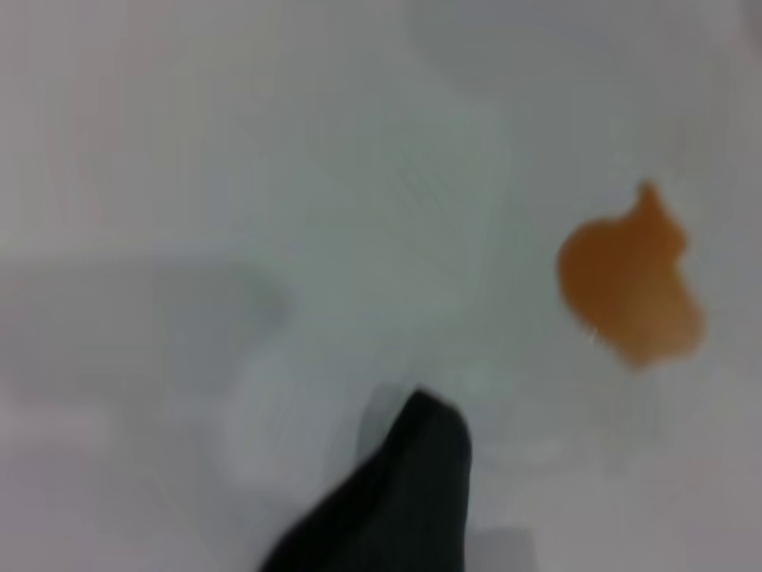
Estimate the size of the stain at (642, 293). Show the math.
Physical span ≈ 6.5 cm
Edges: (595, 219), (681, 355)
Span in pixels = sqrt((681 - 595)^2 + (355 - 219)^2) = 161 px
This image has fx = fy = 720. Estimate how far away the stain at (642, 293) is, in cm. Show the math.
Depth = focal length * physical span / span in pixels = 720 * 6.5 / 161 = 29.1 cm
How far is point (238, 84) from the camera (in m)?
0.286
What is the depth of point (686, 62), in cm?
33.1
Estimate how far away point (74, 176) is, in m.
0.264
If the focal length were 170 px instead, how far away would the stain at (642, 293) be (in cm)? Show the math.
Depth = focal length * physical span / span in pixels = 170 * 6.5 / 161 = 6.9 cm
